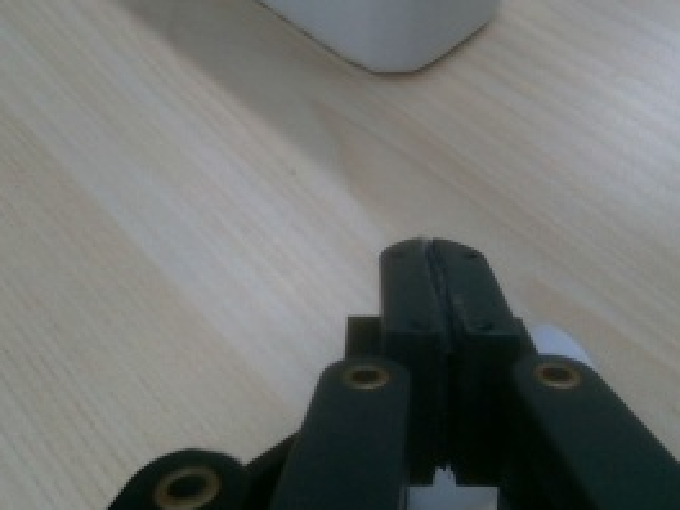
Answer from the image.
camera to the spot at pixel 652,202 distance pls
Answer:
About 16.1 centimeters from the camera.
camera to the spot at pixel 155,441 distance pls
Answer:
About 13.1 centimeters from the camera.
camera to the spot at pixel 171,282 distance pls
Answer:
About 15.0 centimeters from the camera.
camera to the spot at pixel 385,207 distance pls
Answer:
About 16.2 centimeters from the camera.
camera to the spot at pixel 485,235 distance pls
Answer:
About 15.6 centimeters from the camera.
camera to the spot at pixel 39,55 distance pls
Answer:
About 19.3 centimeters from the camera.
